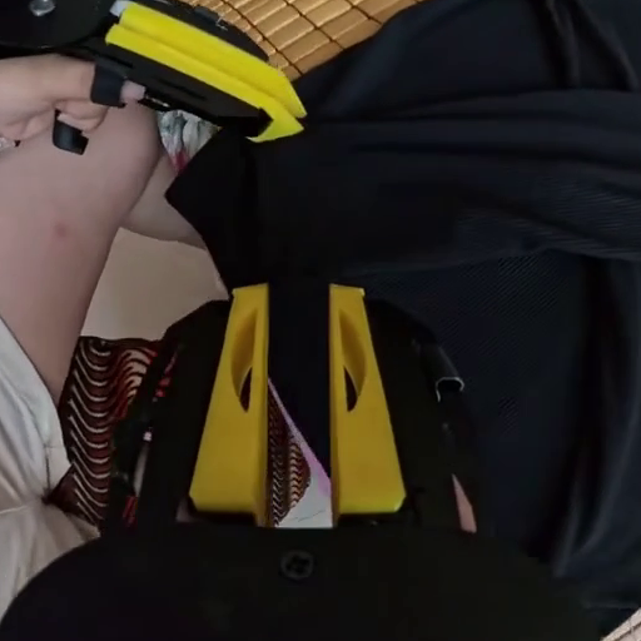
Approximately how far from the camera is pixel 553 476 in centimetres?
18.7

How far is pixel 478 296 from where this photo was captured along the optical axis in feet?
0.689

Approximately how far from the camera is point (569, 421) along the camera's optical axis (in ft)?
0.619

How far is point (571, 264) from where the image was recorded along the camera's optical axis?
0.645 ft

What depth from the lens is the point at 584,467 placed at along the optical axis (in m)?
0.180

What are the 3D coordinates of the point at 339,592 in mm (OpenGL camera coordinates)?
(3, -41, -44)

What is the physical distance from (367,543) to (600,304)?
22.4cm

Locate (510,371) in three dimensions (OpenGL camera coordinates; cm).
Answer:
(11.7, -3.3, -20.1)

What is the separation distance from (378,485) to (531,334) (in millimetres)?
181

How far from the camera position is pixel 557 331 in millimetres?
196

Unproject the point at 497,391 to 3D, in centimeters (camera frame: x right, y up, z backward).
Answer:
(11.0, -4.5, -20.2)

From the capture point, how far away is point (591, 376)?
0.185 metres

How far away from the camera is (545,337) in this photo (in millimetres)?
197

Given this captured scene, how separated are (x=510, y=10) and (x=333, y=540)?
0.385 meters

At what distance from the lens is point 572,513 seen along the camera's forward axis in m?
0.176
